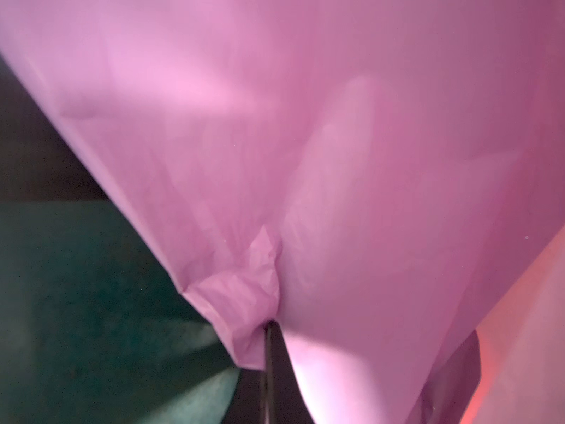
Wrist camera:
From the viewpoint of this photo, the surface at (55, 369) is 0.06 m away.
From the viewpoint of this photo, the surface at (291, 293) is 0.10 m away.
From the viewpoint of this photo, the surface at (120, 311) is 0.07 m away.
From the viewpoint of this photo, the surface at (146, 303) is 0.07 m away.
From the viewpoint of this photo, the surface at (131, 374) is 0.07 m away.
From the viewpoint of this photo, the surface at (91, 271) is 0.06 m away.
